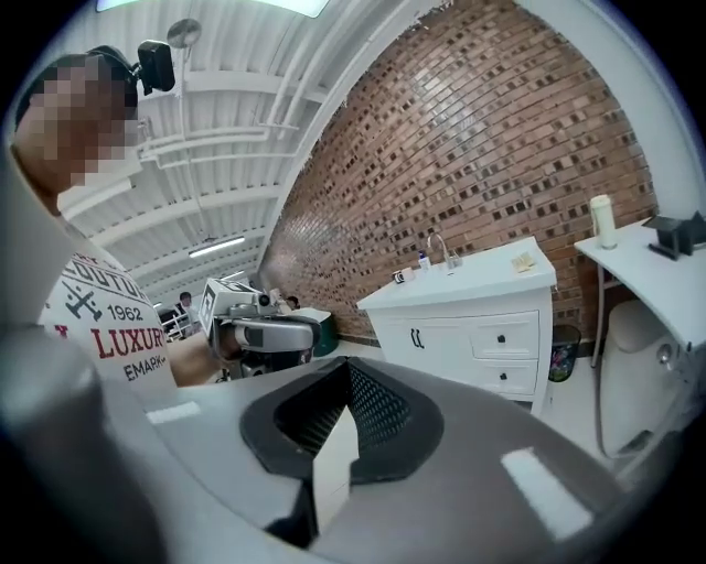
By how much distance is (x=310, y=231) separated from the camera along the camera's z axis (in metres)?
2.523

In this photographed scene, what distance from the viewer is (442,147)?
91.6 cm

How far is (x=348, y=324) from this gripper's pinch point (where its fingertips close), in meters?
2.442

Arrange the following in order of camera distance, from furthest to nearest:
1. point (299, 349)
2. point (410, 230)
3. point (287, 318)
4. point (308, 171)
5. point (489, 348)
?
point (308, 171)
point (410, 230)
point (489, 348)
point (287, 318)
point (299, 349)

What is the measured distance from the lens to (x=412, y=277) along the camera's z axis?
1.245 metres

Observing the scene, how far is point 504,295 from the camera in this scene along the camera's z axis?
523 millimetres

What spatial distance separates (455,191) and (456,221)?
0.216 m

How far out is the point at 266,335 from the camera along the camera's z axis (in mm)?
169

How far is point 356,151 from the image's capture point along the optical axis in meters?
1.460

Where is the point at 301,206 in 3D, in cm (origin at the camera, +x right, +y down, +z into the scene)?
(-82.0, -114.6, 253.8)

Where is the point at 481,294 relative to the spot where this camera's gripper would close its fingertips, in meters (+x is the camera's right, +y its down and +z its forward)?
(0.531, 0.019, 0.471)

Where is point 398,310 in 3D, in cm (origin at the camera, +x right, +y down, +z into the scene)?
(28.1, 20.1, 97.7)

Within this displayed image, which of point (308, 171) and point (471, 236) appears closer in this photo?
point (471, 236)

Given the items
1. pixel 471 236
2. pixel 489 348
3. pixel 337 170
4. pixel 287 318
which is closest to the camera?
pixel 287 318

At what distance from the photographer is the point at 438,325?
2.610ft

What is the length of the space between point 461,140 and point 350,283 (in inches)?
72.19

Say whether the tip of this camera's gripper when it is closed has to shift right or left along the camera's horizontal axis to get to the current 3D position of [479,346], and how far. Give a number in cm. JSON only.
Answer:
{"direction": "right", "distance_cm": 60.8}

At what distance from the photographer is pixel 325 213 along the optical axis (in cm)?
212.6

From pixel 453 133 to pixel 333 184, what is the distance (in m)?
1.390

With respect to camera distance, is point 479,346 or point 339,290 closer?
point 479,346

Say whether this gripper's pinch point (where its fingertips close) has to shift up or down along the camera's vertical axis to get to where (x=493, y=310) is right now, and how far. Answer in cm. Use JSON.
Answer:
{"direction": "down", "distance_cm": 8.6}

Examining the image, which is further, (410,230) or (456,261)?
(410,230)

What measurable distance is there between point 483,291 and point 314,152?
8.067 ft

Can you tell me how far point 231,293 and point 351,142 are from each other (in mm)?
1909

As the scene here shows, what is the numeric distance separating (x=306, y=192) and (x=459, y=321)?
2.551m

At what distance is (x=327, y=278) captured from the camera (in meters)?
2.518

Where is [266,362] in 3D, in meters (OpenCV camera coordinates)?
(-0.115, 0.116, 0.195)
